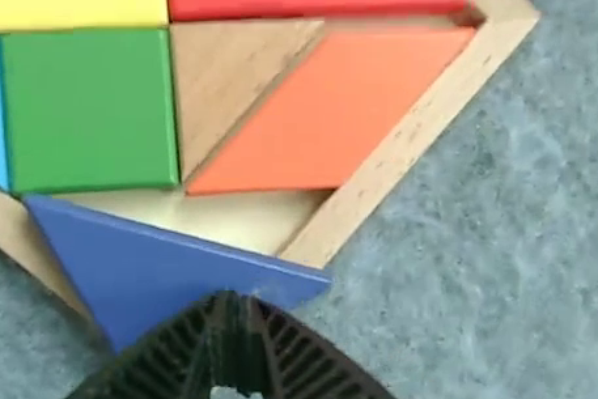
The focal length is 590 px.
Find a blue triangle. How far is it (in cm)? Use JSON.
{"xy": [160, 270], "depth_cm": 12.4}
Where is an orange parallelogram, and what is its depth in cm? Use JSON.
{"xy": [327, 101], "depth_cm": 13.4}
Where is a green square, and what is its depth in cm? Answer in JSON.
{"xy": [88, 107], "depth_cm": 12.8}
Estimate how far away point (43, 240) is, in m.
0.129
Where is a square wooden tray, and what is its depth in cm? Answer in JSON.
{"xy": [419, 119], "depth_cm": 13.6}
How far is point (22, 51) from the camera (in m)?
0.127
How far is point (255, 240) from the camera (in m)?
0.138
